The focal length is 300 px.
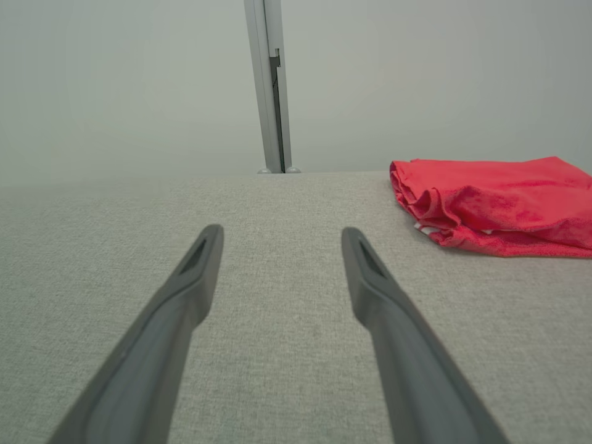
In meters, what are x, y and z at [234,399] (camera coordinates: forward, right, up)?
(0.171, -0.036, -0.102)

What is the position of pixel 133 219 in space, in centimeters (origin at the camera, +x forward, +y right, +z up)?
(33.6, -18.6, 0.2)

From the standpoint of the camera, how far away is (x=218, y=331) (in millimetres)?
206

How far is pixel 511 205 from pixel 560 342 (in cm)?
10.9

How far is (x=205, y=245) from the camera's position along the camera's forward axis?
0.309 feet

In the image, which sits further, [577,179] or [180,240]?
[577,179]

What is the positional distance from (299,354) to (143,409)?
150mm

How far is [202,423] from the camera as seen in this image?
0.533 ft

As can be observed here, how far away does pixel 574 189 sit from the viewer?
293 mm

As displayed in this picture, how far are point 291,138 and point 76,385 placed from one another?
0.605 m

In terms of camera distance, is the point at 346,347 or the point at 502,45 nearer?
the point at 346,347

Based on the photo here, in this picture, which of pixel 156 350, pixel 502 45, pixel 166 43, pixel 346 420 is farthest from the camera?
pixel 166 43

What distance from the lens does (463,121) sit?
62.8 cm

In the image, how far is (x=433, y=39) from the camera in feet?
1.818

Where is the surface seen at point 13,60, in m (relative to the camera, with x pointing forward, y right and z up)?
(0.644, -0.654, 0.375)

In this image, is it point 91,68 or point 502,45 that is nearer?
point 502,45

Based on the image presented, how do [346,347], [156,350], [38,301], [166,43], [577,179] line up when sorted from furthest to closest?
[166,43] > [577,179] > [38,301] > [346,347] > [156,350]

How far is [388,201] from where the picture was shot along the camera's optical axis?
339 mm

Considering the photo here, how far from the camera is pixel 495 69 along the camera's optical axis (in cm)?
56.9

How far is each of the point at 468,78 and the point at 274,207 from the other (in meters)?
0.506

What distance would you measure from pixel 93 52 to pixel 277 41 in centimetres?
40.2

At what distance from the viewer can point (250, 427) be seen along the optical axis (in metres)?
0.160

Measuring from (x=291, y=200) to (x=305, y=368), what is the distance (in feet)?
0.674
